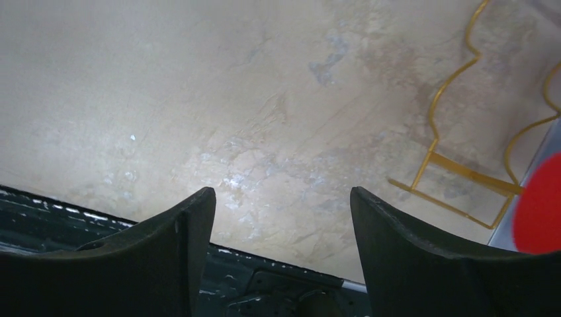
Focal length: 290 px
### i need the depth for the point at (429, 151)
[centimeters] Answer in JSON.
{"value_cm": 38.8}

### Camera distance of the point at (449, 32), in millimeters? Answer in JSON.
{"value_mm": 356}

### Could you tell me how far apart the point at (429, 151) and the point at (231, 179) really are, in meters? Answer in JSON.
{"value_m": 0.266}

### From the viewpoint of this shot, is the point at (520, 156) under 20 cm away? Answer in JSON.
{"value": false}

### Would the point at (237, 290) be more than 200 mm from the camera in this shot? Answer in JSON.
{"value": true}

